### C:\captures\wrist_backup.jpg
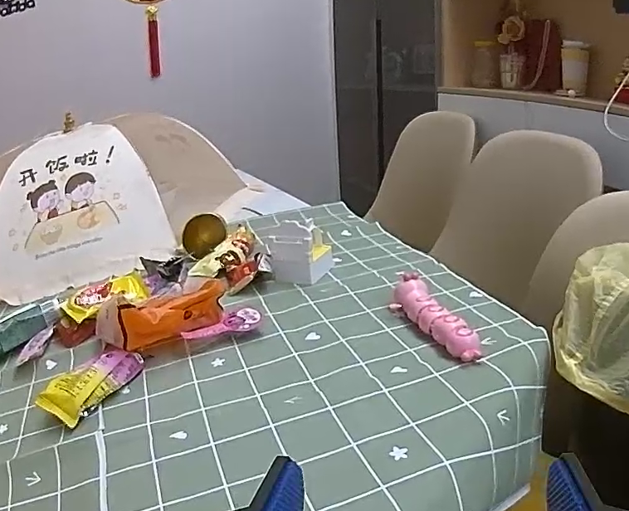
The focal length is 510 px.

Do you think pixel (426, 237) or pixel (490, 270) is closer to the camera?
Pixel (490, 270) is nearer.
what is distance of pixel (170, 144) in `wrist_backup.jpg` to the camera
Pixel (170, 144) in `wrist_backup.jpg` sits about 108.1 centimeters away.
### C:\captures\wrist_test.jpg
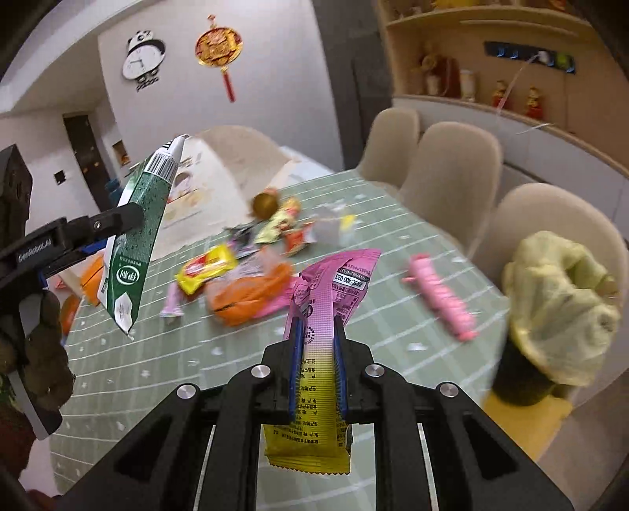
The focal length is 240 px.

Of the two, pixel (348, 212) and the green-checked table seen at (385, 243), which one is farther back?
Pixel (348, 212) is further away.
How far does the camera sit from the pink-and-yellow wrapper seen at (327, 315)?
I'd estimate 10.9 centimeters.
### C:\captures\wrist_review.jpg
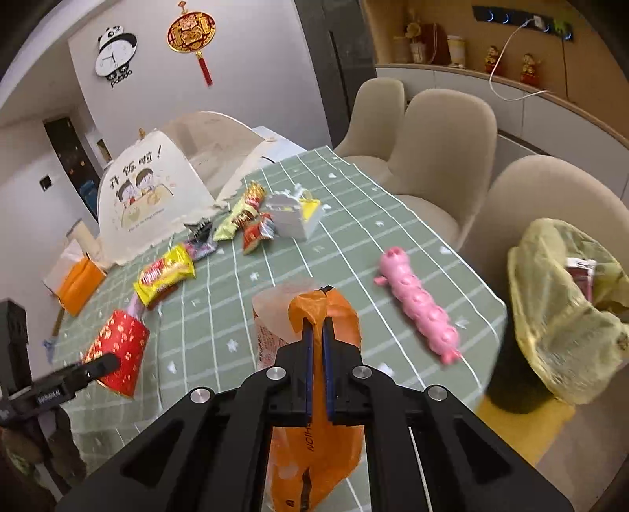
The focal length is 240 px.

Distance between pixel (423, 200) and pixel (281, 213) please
My estimate is 77.5 centimeters.
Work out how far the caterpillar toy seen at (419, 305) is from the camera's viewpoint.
Looks like 22.6 centimeters.
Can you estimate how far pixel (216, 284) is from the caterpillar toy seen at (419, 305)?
Best guess: 27.9 centimeters.
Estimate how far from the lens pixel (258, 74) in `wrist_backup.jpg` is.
That's 225.8 centimeters.
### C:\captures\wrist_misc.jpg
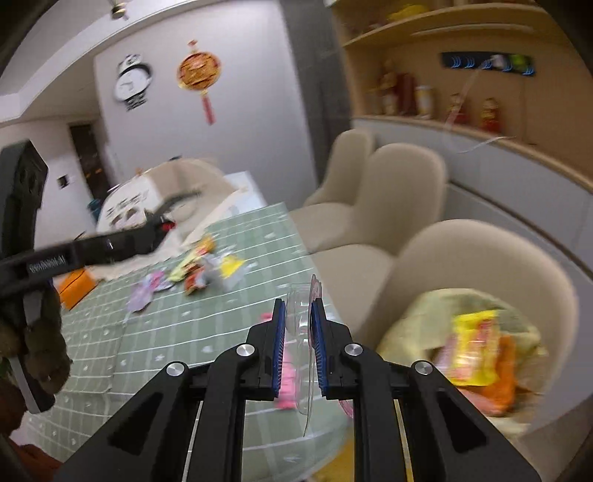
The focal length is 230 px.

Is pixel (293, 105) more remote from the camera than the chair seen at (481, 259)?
yes
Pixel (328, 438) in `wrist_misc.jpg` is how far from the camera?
It's roughly 20.3 centimeters from the lens.
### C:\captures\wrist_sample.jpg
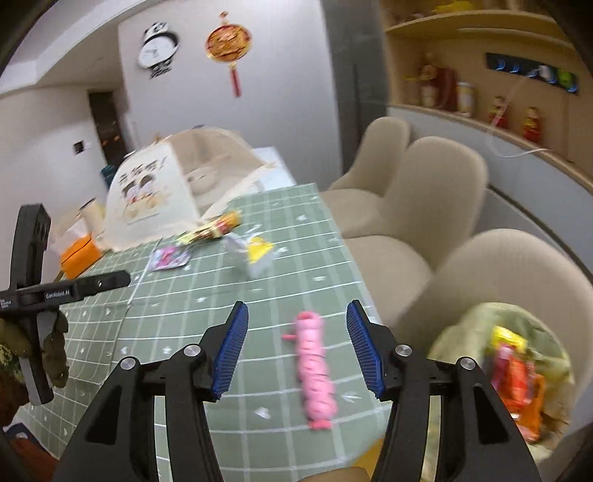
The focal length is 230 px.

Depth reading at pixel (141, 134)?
The camera is 152.7 centimeters from pixel (141, 134).
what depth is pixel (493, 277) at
Pixel (493, 277) sits about 23.8 centimeters away.
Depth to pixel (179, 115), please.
Pixel (179, 115) sits about 153.5 centimeters away.
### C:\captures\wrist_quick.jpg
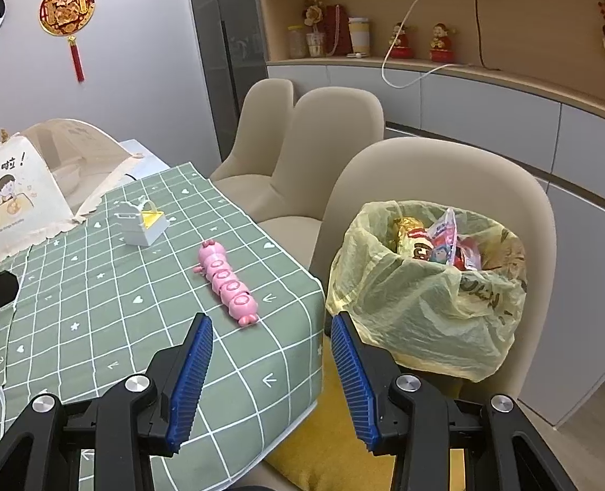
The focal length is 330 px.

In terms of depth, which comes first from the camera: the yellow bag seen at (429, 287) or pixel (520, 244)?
The yellow bag seen at (429, 287) is closer to the camera.
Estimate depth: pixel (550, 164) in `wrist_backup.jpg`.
Approximately 104.3 centimeters.
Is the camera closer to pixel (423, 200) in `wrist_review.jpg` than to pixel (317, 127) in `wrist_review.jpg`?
yes
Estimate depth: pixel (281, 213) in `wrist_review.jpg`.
Roughly 34.4 centimeters.
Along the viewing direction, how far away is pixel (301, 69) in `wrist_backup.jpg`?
Somewhere near 231.5 centimeters.
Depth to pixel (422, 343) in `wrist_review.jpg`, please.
The camera is 22.2 centimeters from pixel (422, 343) in `wrist_review.jpg`.
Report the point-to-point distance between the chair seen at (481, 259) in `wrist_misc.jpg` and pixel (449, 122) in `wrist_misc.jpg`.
Around 85.8 centimeters, point to point.
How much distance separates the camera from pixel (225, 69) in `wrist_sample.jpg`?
Around 138.0 centimeters.
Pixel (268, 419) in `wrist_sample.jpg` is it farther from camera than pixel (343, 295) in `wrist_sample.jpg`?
no
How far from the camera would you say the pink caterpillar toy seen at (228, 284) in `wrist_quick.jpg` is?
Somewhere near 36.3 centimeters.
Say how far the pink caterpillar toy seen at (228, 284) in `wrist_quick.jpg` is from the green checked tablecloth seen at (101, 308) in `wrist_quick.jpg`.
Just about 18.9 centimeters.
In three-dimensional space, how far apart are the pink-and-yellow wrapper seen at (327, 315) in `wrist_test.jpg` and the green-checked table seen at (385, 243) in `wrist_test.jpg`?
Close to 33.1 centimeters.
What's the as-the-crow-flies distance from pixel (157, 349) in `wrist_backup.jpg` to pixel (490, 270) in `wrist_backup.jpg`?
Best guess: 89.7 centimeters.
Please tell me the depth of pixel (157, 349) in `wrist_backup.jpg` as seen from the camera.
Pixel (157, 349) in `wrist_backup.jpg` sits about 53.0 centimeters away.
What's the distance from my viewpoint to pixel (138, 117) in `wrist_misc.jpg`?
Estimated at 140.8 centimeters.
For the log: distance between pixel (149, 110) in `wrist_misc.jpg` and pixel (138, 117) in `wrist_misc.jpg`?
Just about 11.8 centimeters.
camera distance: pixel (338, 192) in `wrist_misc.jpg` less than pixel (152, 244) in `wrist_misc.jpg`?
no
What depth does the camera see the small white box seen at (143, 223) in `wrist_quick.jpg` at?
Close to 47.2 centimeters.
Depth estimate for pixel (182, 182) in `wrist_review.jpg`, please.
Roughly 48.4 centimeters from the viewpoint.
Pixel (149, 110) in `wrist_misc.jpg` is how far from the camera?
Around 141.1 centimeters.
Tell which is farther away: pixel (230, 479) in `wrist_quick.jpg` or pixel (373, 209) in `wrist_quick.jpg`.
Looks like pixel (373, 209) in `wrist_quick.jpg`.
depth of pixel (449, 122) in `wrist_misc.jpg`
The camera is 73.9 centimeters from pixel (449, 122) in `wrist_misc.jpg`.
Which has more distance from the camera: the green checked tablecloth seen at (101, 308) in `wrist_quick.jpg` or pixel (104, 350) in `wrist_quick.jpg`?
The green checked tablecloth seen at (101, 308) in `wrist_quick.jpg` is deeper.
